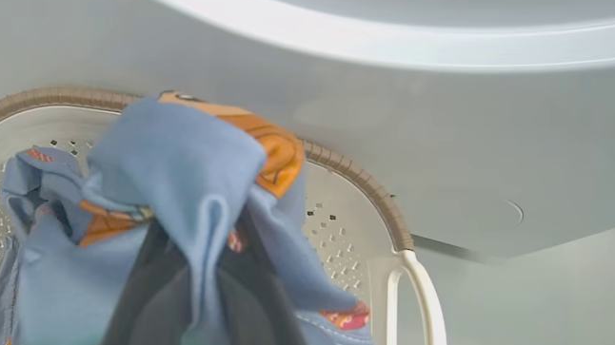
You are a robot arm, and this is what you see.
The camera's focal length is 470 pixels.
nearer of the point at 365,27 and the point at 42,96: The point at 365,27.
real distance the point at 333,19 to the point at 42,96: 17.6 centimeters.
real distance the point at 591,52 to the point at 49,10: 24.5 centimeters.
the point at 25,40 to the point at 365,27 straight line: 18.3 centimeters.
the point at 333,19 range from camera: 21.2 centimeters.
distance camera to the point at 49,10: 20.6 centimeters.
